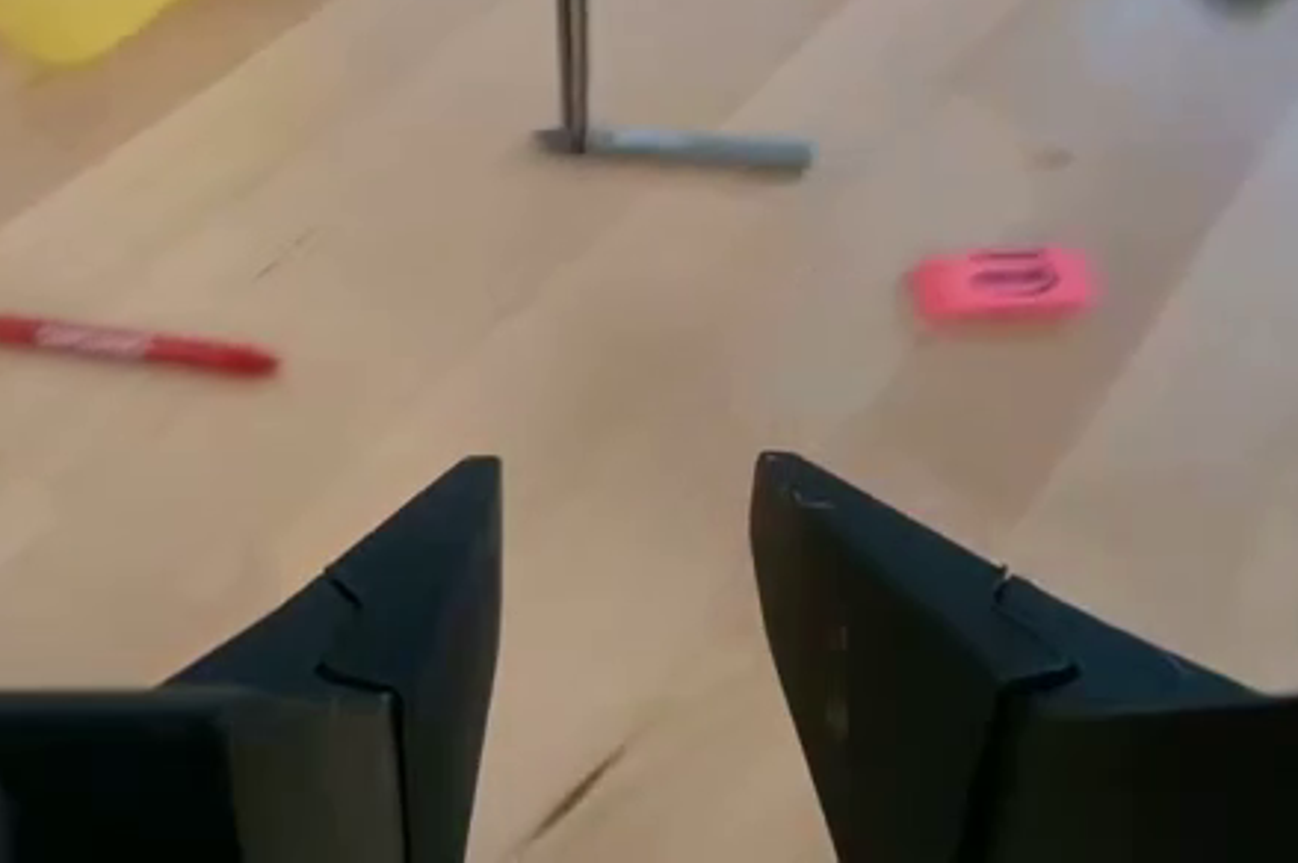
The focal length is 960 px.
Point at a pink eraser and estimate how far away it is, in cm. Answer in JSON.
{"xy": [997, 282], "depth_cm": 28.8}
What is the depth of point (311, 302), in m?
0.287
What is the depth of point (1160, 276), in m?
0.296
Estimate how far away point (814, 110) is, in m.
0.328
